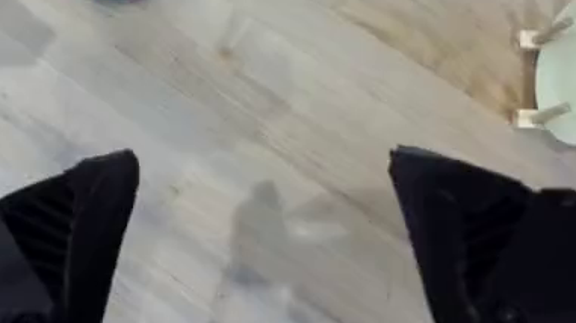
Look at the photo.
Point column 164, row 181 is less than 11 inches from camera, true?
no
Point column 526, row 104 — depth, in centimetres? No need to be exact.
about 48 centimetres
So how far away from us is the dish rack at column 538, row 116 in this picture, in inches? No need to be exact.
about 18 inches
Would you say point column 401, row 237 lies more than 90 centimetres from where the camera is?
no
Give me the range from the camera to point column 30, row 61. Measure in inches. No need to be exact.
about 19 inches
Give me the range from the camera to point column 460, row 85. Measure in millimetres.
about 486 millimetres
